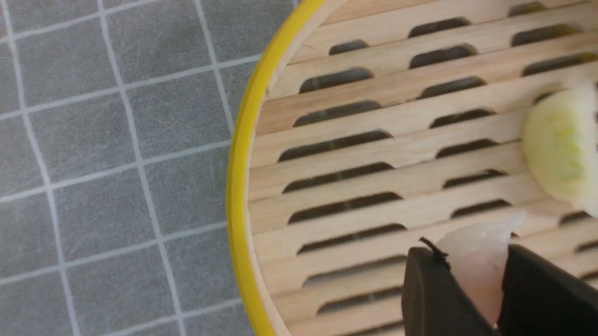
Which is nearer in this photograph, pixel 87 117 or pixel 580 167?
pixel 580 167

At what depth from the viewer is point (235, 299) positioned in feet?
0.72

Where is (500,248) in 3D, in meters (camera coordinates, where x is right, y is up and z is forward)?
(0.052, -0.020, 0.112)

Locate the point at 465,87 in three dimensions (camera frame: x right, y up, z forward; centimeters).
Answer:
(7.6, 4.0, 19.7)

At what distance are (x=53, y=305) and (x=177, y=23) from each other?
158mm

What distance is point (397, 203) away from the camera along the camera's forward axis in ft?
0.63

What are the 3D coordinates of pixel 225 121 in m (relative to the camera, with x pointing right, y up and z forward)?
(-0.040, 0.028, 0.222)

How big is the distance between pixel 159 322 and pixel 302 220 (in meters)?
0.09

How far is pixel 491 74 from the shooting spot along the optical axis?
0.643 feet

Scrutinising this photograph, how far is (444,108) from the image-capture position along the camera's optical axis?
0.637ft

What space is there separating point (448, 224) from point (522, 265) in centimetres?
9.0

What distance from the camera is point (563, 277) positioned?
10.2 centimetres

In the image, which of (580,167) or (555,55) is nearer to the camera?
(580,167)

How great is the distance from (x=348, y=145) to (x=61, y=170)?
0.478 feet

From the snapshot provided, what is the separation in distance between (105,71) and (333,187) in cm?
13.3

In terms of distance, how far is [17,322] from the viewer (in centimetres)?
21.2

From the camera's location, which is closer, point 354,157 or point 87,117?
point 354,157

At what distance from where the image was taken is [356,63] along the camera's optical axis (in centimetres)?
19.6

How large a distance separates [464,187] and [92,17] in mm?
205

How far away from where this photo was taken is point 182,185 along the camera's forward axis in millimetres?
219

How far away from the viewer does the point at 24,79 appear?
21.6 cm
